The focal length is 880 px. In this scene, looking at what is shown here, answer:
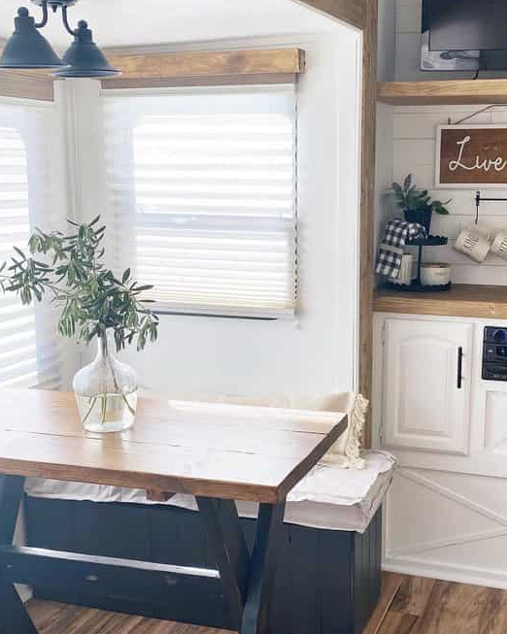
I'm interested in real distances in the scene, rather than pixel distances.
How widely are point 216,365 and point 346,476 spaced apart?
773mm

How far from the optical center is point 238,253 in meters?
3.48

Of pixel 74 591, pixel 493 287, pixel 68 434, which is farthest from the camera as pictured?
pixel 493 287

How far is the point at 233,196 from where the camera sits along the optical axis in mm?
3437

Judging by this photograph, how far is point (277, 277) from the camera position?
343 centimetres

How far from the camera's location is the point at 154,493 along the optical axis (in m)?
2.31

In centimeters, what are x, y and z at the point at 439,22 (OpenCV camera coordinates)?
(71, -112, 332)

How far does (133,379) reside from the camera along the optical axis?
8.63 feet

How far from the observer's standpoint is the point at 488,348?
3295 mm

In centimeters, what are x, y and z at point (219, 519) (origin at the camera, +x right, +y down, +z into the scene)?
(-9, 55, 239)

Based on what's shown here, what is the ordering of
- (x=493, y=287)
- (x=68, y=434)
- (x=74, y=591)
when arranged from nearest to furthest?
1. (x=68, y=434)
2. (x=74, y=591)
3. (x=493, y=287)

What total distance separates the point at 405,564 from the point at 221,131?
189 centimetres

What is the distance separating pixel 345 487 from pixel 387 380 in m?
0.61

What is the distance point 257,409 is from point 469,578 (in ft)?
4.35

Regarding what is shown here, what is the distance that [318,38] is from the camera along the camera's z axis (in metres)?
3.21

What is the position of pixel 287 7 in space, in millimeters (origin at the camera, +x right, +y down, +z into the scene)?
(105, -965, 2750)

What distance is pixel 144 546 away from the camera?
3252 mm

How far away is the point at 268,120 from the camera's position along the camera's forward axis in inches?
131

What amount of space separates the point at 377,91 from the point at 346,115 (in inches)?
8.4

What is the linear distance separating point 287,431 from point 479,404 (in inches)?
44.1

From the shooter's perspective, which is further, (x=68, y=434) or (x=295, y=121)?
(x=295, y=121)

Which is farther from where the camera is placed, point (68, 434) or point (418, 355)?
point (418, 355)
